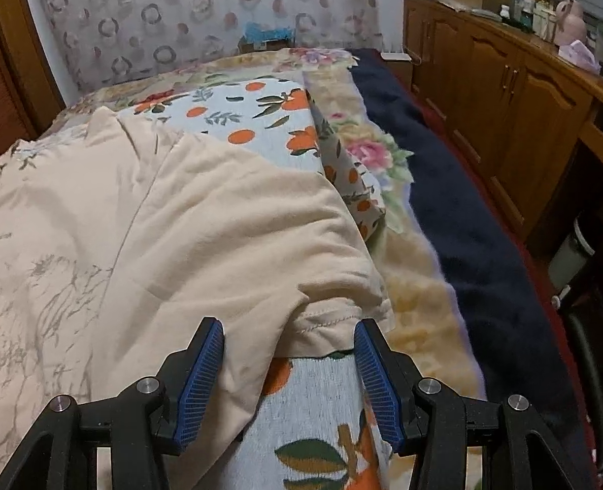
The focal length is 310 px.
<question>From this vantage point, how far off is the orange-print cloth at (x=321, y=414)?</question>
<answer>~11.8 centimeters.</answer>
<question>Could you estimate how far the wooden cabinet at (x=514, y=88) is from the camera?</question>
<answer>~83.7 centimeters.</answer>
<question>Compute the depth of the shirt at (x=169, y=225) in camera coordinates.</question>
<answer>~17.5 centimeters.</answer>
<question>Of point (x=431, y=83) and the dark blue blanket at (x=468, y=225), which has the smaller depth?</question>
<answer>The dark blue blanket at (x=468, y=225).</answer>
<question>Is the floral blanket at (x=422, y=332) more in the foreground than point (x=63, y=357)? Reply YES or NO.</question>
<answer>NO.</answer>
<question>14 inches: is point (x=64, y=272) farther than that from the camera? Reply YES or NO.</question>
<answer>NO.</answer>
